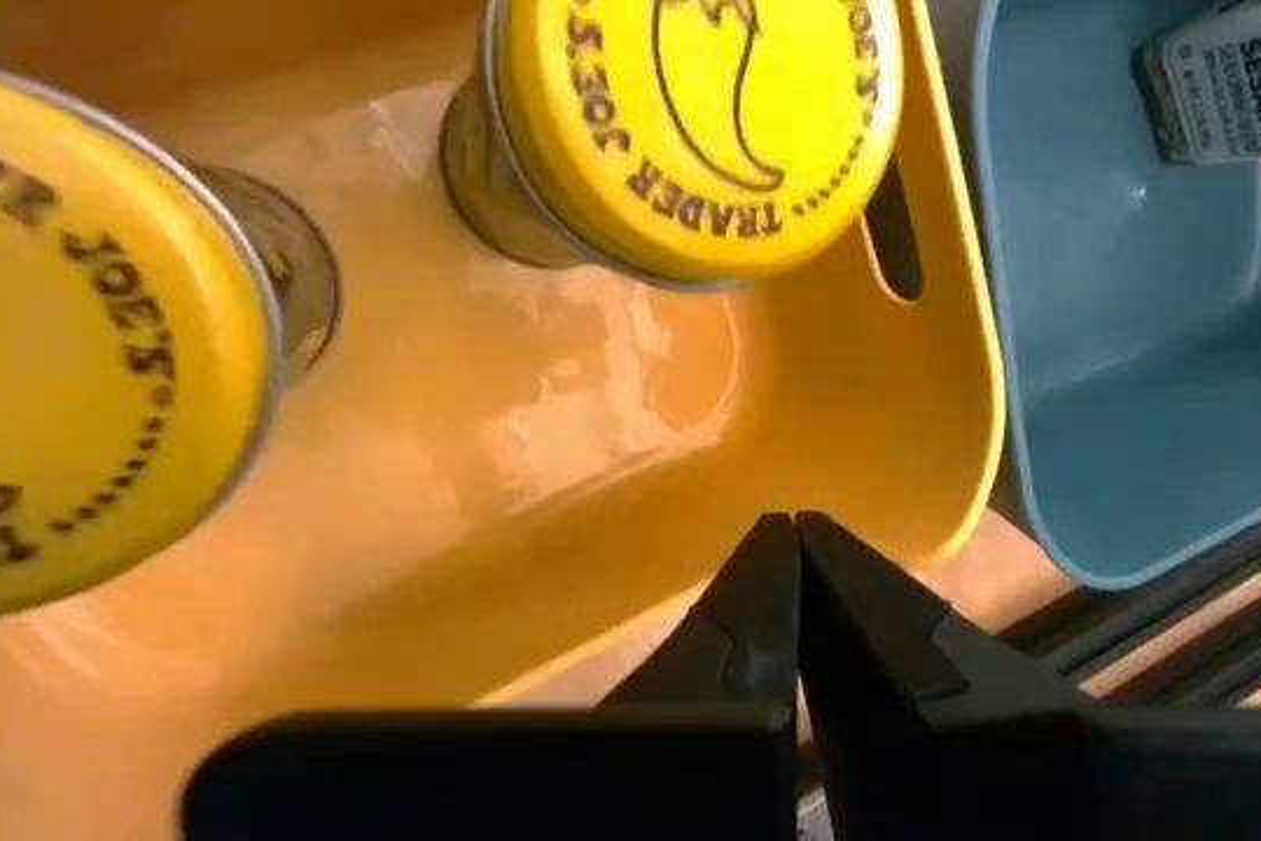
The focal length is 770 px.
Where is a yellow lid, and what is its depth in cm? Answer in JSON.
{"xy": [122, 330], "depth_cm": 6.8}
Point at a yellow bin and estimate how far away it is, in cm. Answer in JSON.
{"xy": [538, 440], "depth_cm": 19.7}
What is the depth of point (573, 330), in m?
0.194
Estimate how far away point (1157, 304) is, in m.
0.269
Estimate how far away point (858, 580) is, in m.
0.082
